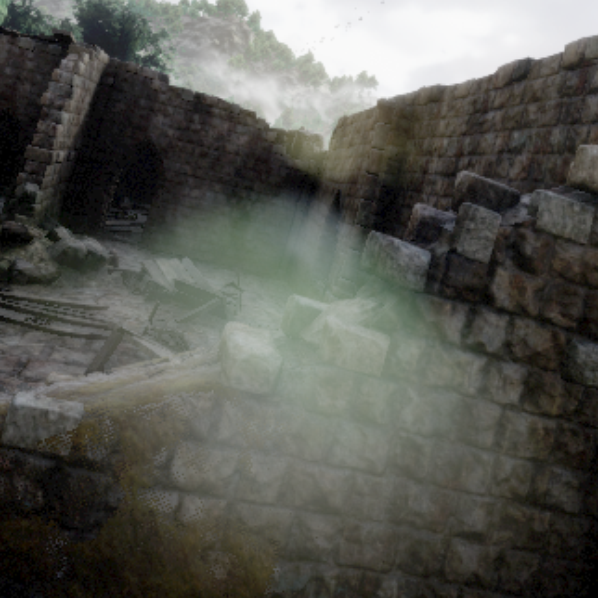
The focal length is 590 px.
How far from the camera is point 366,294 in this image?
5.77 meters

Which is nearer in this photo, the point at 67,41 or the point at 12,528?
the point at 12,528

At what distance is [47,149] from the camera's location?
17.7 m

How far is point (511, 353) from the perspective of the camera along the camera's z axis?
5.53m

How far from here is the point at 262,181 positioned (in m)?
24.1

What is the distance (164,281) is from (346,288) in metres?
5.28

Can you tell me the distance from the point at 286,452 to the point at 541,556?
2675 millimetres

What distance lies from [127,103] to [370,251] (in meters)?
19.8

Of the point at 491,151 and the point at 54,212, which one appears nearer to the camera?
the point at 491,151

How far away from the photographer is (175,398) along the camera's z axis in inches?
203

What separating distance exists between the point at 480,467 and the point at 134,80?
21094 millimetres

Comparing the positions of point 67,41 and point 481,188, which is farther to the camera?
point 67,41

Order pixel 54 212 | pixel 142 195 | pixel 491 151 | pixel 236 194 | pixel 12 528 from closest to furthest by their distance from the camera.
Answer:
pixel 12 528 < pixel 491 151 < pixel 54 212 < pixel 236 194 < pixel 142 195

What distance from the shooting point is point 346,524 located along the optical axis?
563 centimetres

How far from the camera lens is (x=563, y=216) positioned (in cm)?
527

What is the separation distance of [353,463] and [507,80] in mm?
7392

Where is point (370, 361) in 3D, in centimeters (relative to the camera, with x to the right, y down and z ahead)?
(63, 49, 528)

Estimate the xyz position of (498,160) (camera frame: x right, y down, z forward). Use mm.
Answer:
(3414, -2372, 9763)

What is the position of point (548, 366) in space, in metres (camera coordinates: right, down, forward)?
(2.30, 0.58, 5.61)

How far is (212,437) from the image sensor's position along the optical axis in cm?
522

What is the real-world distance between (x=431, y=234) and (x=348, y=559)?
2.94 m

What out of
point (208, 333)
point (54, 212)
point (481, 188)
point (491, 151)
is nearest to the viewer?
point (481, 188)

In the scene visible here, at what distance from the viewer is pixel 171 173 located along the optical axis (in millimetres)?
23471
